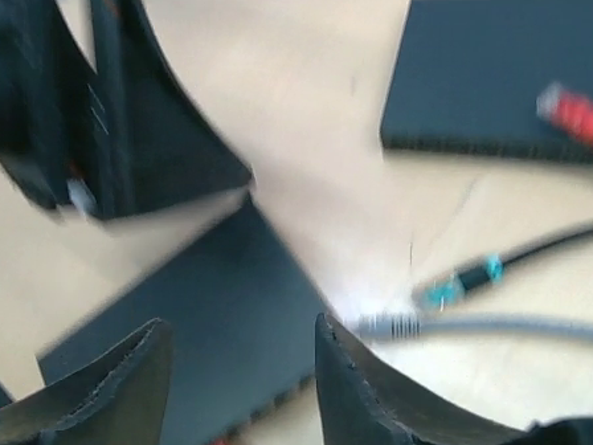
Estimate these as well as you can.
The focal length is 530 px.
> For this image, determine the depth of point (241, 8). [inches]
around 16.3 inches
> Is point (493, 235) in front of point (93, 258), as seen from the camera?
yes
> Point (526, 265): more than 20 inches from the lens or not?
no
